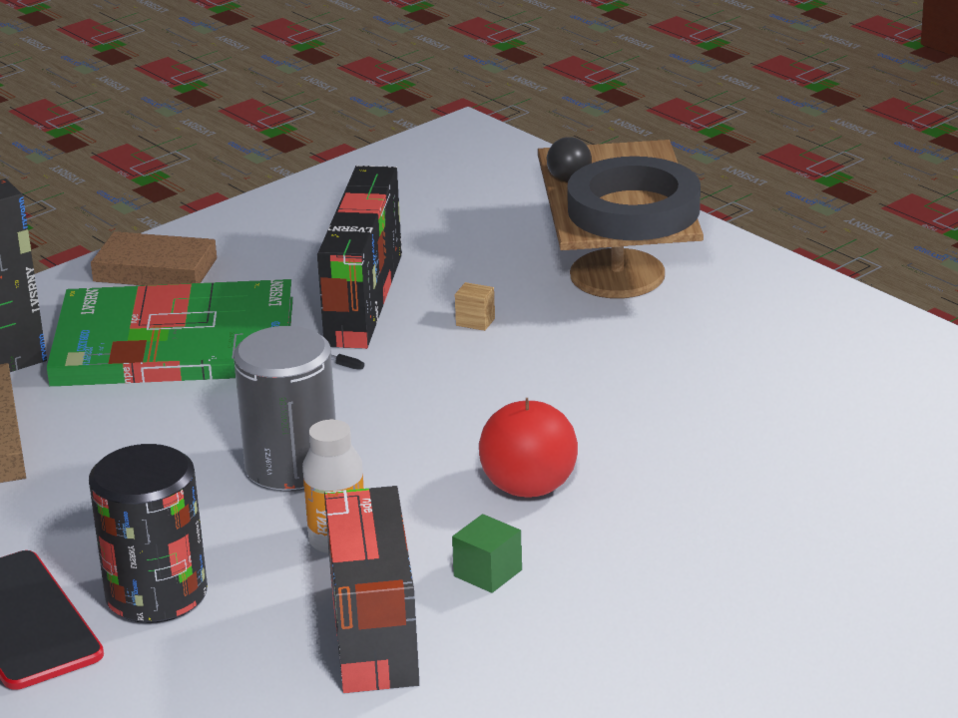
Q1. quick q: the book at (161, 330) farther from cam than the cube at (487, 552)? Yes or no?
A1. Yes.

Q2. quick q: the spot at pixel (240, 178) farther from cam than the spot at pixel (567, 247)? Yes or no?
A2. Yes.

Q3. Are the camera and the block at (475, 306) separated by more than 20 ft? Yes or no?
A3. No.

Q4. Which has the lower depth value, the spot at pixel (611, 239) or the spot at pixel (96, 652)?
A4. spot at pixel (96, 652)

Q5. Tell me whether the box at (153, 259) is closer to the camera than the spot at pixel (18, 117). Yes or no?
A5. Yes.

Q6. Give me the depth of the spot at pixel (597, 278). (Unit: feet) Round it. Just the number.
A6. 7

